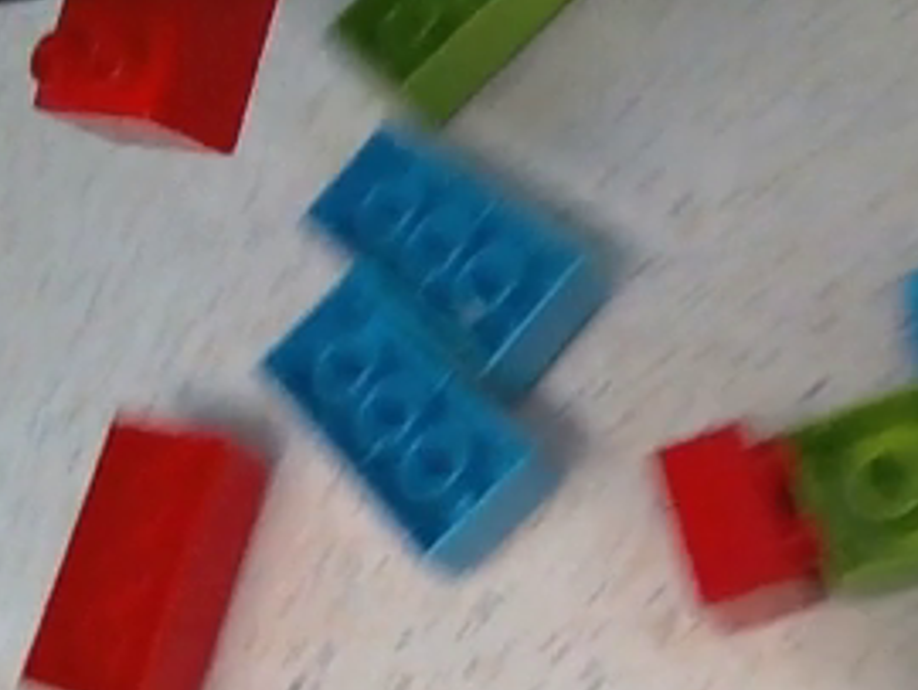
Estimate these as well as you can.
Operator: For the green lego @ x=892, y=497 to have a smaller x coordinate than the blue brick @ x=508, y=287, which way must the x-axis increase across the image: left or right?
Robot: left
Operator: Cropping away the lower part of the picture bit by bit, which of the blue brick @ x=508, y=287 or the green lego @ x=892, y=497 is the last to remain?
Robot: the blue brick
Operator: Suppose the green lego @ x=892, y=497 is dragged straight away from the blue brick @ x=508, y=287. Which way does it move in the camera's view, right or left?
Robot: right
